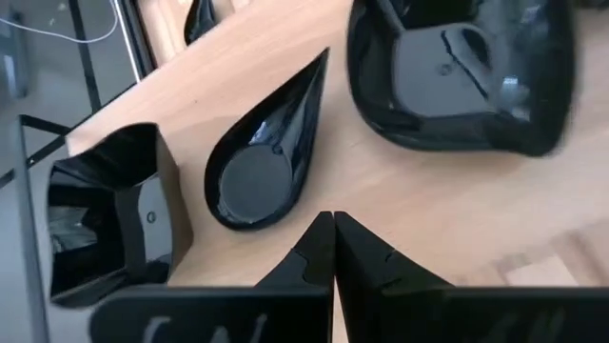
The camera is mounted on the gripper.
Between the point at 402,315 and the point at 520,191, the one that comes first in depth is the point at 402,315.
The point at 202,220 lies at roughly 18.1 centimeters from the camera.
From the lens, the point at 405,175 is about 14.7 centimeters away.
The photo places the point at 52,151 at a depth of 22.3 centimeters.
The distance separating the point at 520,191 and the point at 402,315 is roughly 11.3 centimeters.
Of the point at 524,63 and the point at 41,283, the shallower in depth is the point at 524,63.
